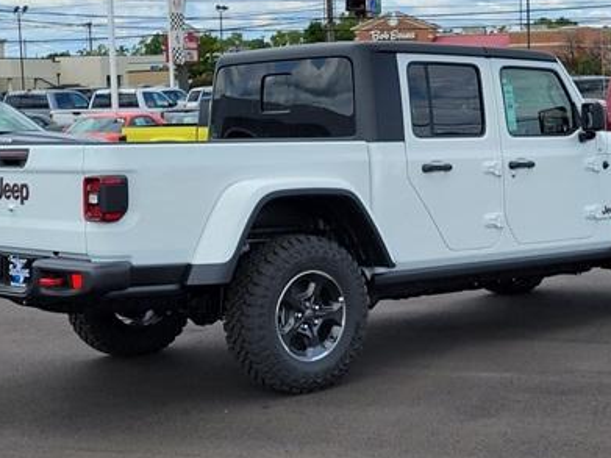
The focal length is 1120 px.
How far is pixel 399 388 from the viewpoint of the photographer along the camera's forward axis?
20.2 feet

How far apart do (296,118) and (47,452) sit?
2528mm

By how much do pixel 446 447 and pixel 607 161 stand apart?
10.5 ft

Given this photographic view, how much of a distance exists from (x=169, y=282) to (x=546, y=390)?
2097mm

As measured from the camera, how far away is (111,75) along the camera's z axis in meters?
31.9

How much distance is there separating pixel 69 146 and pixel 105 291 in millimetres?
751

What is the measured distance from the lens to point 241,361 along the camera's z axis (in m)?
5.85

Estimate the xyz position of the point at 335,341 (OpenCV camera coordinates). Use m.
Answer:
(0.16, 0.61, 6.11)

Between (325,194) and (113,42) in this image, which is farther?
(113,42)

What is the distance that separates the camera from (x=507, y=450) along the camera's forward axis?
499cm

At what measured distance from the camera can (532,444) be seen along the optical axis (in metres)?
5.06

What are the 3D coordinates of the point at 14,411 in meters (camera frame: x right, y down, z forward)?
(-1.52, 0.96, 5.99)

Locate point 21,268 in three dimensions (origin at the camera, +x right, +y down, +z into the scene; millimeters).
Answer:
(-1442, 196, 5762)

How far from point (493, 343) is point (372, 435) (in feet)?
7.09

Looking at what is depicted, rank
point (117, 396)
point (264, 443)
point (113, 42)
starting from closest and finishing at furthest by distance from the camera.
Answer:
1. point (264, 443)
2. point (117, 396)
3. point (113, 42)

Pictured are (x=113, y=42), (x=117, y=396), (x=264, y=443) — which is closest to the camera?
(x=264, y=443)

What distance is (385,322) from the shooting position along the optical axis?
8033mm

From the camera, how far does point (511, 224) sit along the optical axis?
22.7 ft

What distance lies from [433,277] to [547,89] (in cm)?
175

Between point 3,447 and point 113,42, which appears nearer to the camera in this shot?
point 3,447

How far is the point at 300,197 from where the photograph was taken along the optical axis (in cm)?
601

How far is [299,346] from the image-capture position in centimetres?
607

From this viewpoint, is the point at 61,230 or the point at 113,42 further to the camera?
the point at 113,42
